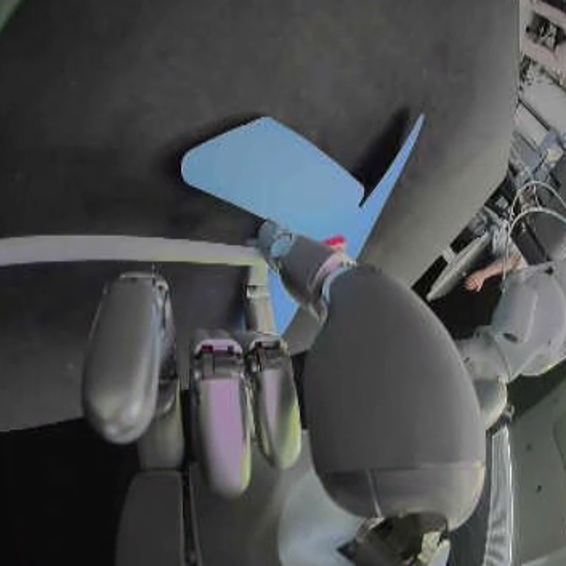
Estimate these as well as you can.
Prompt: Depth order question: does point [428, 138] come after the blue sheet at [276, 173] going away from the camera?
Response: yes

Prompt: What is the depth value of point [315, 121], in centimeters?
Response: around 13.5 cm

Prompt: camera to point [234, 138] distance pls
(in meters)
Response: around 0.109 m

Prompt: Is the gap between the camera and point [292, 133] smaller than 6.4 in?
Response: yes

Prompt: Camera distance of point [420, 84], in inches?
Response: around 5.5 in

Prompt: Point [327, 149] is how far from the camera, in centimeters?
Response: around 15.7 cm

